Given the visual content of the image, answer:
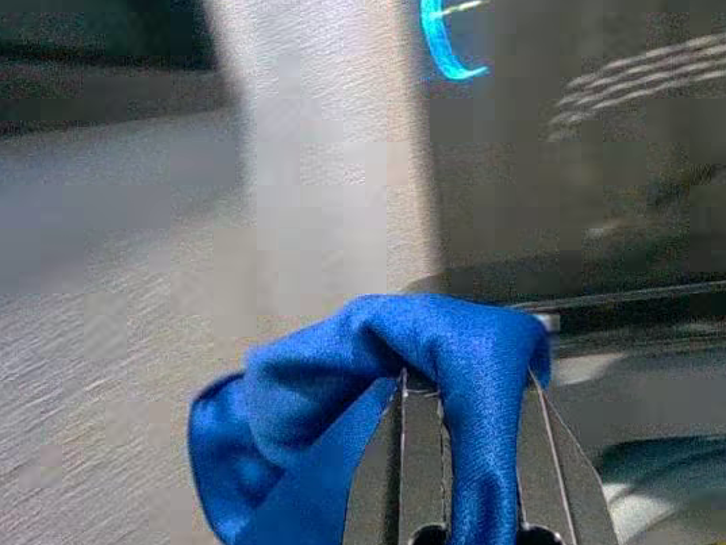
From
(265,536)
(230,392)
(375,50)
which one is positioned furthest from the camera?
(375,50)

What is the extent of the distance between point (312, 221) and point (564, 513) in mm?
434

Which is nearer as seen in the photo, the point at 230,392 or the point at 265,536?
the point at 265,536

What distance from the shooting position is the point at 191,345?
314 mm

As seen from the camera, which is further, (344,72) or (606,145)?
(344,72)

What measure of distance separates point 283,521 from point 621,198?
0.27 meters

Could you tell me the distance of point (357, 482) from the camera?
0.07 metres

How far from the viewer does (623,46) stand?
0.27 meters

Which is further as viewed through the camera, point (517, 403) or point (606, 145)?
point (606, 145)

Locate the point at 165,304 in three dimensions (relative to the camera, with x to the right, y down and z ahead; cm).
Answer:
(-10.4, 1.7, 29.5)

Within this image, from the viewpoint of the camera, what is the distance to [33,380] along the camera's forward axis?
20.6 cm

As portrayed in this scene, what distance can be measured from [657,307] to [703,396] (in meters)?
0.06

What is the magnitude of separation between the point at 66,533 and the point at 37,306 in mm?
87

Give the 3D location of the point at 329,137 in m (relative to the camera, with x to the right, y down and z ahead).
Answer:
(-0.027, -0.111, 0.462)

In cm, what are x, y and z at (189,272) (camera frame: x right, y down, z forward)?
(-10.0, 0.0, 32.6)

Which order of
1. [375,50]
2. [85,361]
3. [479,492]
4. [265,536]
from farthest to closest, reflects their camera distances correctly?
1. [375,50]
2. [85,361]
3. [265,536]
4. [479,492]

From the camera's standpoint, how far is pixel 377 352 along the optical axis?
4.25 inches

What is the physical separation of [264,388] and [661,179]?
26.6cm

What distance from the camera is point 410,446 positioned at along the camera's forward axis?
0.08m

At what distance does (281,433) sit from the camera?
0.13 metres

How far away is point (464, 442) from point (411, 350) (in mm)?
22

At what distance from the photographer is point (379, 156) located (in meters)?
0.46

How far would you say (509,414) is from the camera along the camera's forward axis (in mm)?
78
